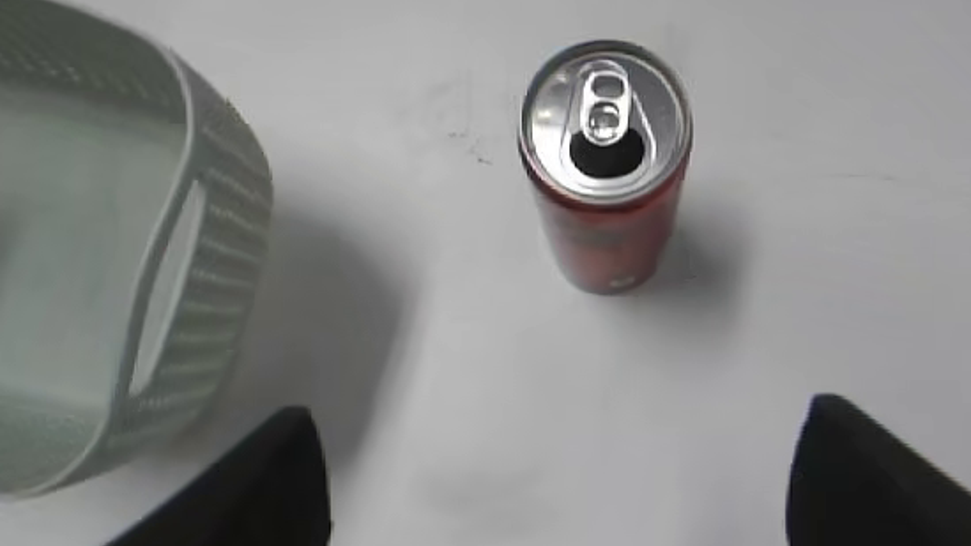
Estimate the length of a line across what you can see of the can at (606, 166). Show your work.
True size ≈ 5.1 cm
Edge pixels: (524, 166), (685, 166)
Size in the image = 685 − 524 = 161 px
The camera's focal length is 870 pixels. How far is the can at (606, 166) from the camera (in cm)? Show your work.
Depth = focal length × true size ÷ size in the image = 870 × 5.1 ÷ 161 = 27.6 cm
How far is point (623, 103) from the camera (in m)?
0.274
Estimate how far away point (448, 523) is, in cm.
38.3
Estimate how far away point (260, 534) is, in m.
0.096
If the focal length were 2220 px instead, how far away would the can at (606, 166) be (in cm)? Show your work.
Depth = focal length × true size ÷ size in the image = 2220 × 5.1 ÷ 161 = 70.3 cm
